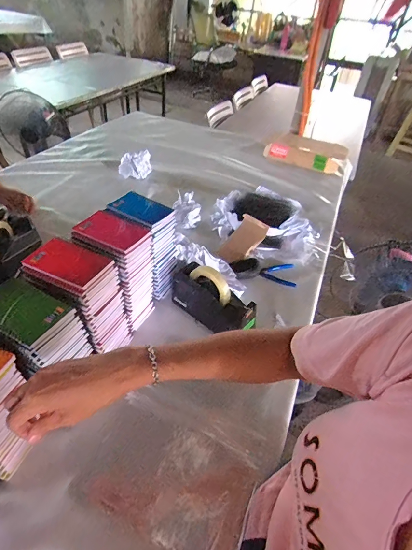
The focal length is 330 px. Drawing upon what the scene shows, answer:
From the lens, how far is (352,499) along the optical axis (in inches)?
9.29

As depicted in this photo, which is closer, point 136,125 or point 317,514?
point 317,514

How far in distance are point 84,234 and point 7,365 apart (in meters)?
0.28

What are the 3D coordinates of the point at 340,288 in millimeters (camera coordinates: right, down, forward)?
(455, 47, 1122)

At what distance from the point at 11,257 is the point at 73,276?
0.36m

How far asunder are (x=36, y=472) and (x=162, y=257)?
1.495 feet

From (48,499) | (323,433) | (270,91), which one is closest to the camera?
(323,433)

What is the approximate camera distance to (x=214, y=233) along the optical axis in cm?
97.8

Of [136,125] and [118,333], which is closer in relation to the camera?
[118,333]

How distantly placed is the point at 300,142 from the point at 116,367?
4.450 ft

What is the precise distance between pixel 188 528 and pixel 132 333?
1.190 ft

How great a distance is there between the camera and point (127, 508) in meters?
0.50

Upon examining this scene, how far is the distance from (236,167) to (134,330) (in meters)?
0.90

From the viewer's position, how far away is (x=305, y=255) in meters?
0.95

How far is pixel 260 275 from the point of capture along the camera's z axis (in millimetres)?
869

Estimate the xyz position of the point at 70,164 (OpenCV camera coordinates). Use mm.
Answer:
(-523, -427, 1277)

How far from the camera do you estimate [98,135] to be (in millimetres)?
1524

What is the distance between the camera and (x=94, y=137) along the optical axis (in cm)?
150.2

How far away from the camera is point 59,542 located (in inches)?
17.83

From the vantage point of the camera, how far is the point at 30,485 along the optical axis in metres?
0.49

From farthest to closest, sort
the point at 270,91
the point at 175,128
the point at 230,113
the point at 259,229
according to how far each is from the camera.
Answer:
1. the point at 270,91
2. the point at 230,113
3. the point at 175,128
4. the point at 259,229

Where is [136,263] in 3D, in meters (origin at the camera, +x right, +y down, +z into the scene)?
(-0.135, -0.022, 0.643)

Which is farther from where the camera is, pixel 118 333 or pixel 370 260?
pixel 370 260
